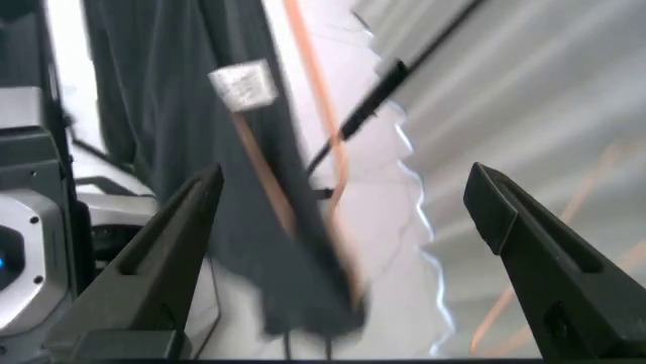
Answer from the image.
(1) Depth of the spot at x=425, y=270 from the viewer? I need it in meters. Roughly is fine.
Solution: Approximately 1.4 m.
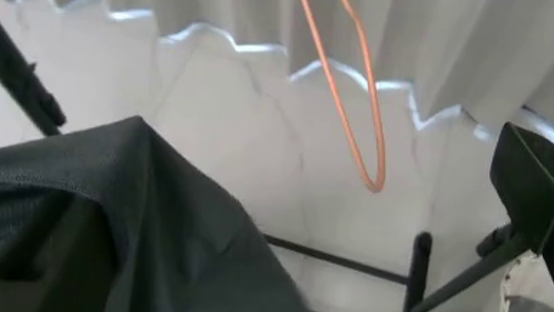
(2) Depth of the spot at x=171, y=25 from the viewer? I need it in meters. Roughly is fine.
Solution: Approximately 1.4 m.
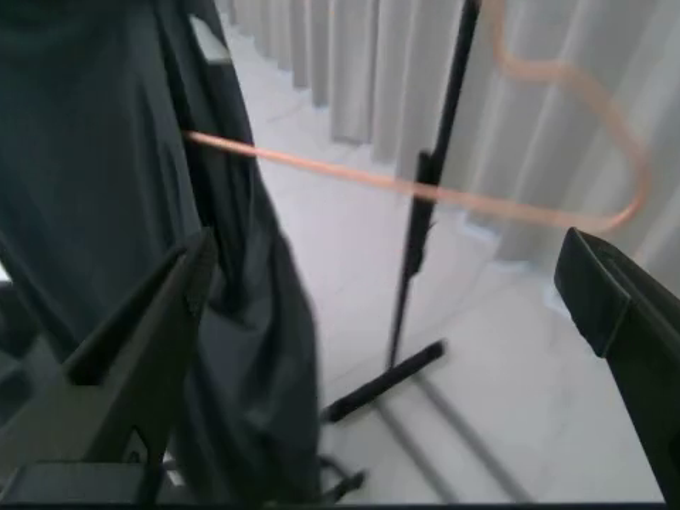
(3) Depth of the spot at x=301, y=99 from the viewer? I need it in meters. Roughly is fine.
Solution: Approximately 2.3 m.
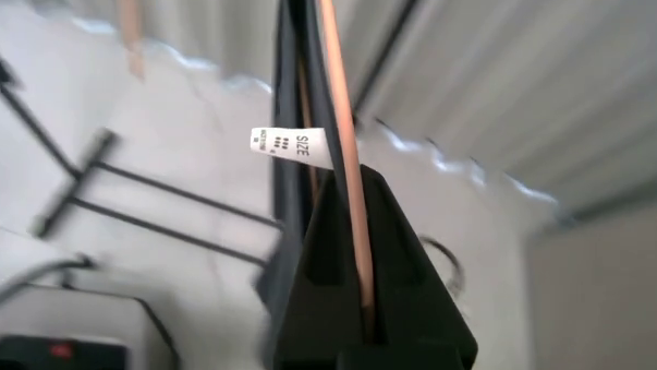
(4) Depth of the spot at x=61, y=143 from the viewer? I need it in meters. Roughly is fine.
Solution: Approximately 1.2 m.
